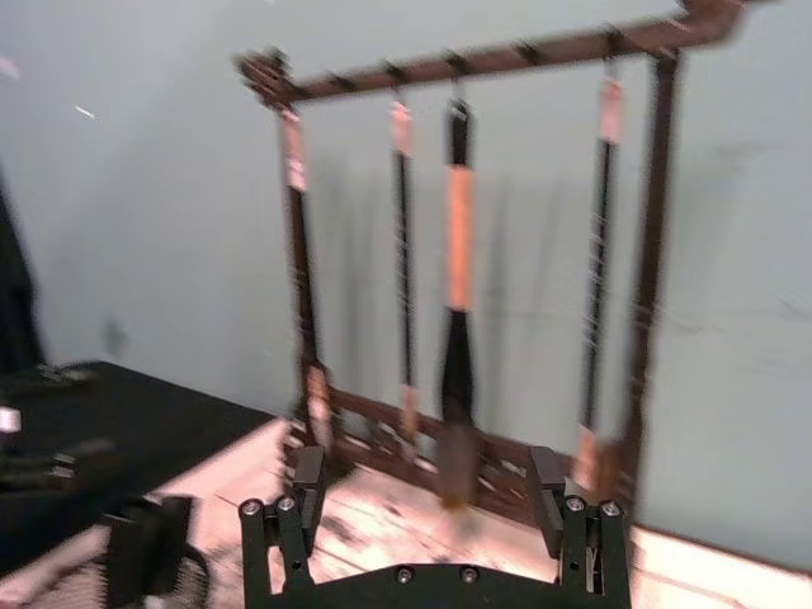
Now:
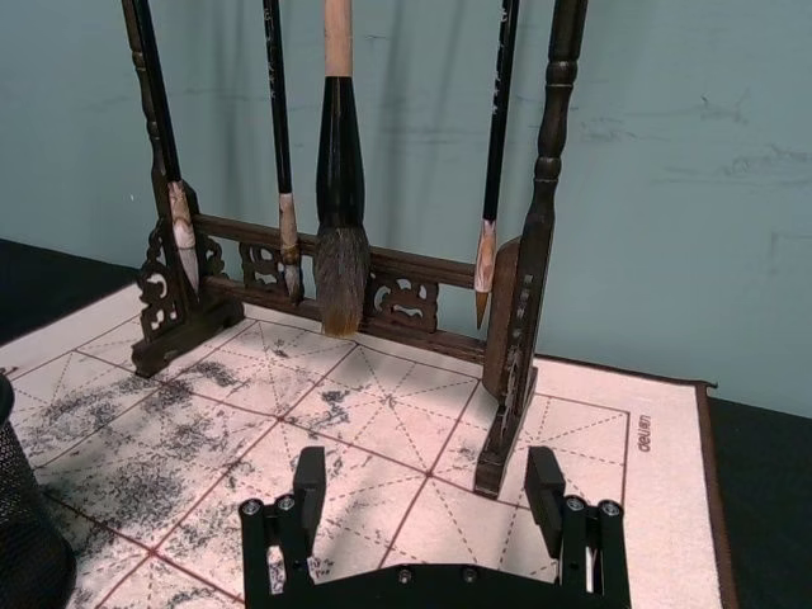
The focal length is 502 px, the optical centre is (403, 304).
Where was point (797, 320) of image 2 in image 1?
out of view
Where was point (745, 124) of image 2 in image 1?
out of view
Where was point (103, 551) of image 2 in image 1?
out of view
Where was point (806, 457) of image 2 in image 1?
out of view
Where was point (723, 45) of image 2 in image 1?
out of view
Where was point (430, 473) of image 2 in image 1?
out of view
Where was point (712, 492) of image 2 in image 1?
out of view
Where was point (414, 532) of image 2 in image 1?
out of view
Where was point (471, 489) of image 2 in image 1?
out of view
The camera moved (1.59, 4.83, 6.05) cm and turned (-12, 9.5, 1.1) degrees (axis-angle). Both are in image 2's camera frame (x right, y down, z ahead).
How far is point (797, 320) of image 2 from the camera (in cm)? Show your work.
Match in image 1: out of view, so can't triangulate
Estimated depth ≈ 31.7 cm
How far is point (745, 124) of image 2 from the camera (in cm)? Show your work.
Match in image 1: out of view, so can't triangulate
Estimated depth ≈ 28.7 cm
